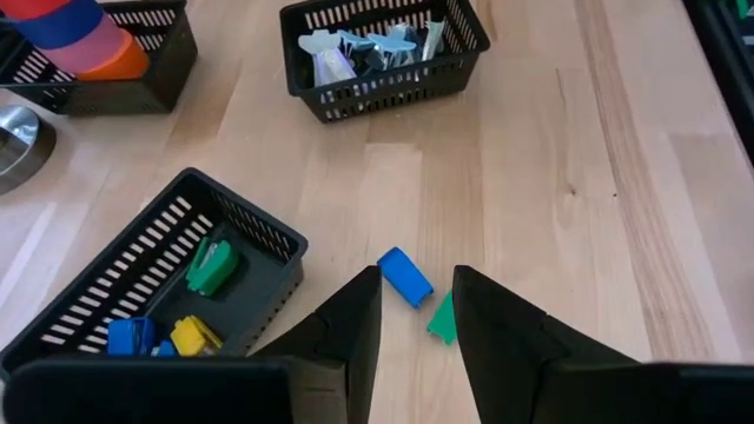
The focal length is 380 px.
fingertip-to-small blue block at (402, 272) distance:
13.8 cm
